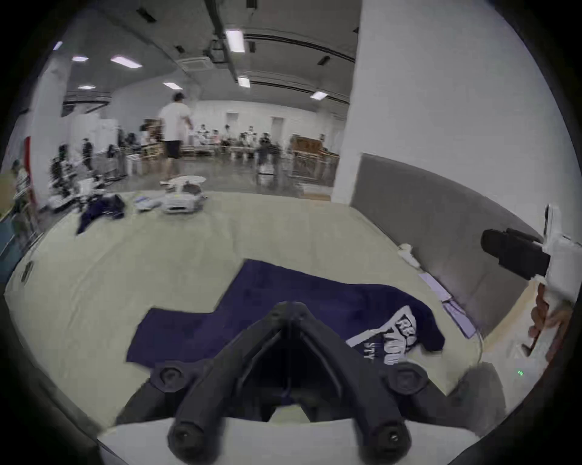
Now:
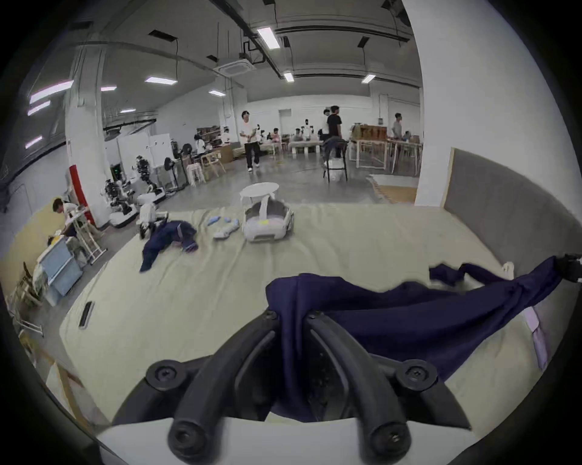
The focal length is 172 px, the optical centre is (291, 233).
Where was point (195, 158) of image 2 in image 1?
[137, 149]
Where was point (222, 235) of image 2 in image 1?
[146, 207]
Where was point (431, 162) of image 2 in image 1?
[346, 167]
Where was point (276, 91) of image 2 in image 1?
[228, 94]
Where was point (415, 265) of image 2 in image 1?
[301, 239]
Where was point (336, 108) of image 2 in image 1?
[282, 119]
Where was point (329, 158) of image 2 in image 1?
[262, 163]
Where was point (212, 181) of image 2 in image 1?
[149, 176]
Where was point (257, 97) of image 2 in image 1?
[209, 97]
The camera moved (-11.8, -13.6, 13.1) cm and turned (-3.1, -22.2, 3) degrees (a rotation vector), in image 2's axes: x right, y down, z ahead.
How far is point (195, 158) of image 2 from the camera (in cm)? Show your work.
In image 1: (137, 149)
Lens distortion: too large to triangulate
Depth by eye ≈ 415.6 cm
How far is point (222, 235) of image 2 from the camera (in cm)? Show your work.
In image 1: (146, 207)
Lens distortion: too large to triangulate
Depth by eye ≈ 68.3 cm
